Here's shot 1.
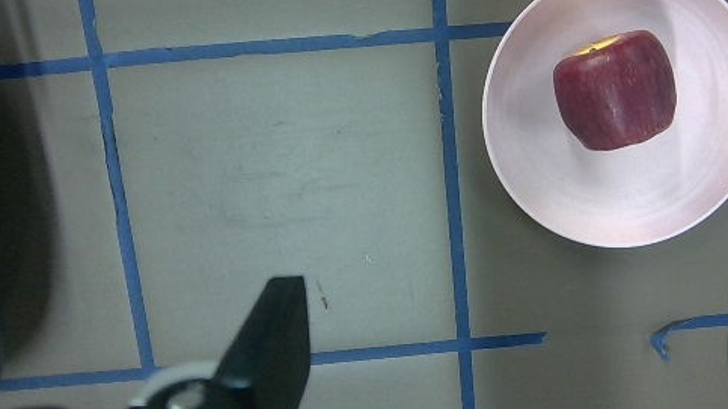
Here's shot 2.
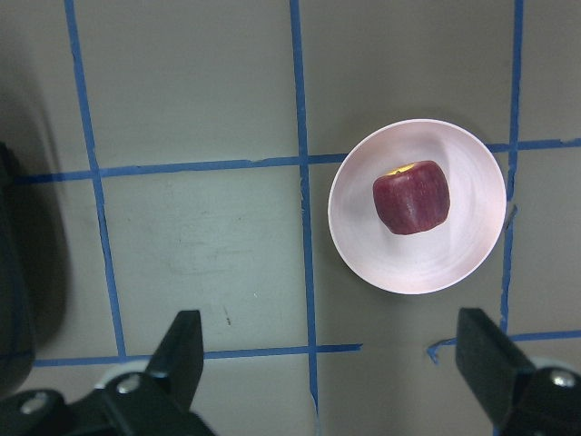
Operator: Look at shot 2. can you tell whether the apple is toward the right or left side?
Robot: right
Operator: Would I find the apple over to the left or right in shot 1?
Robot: right
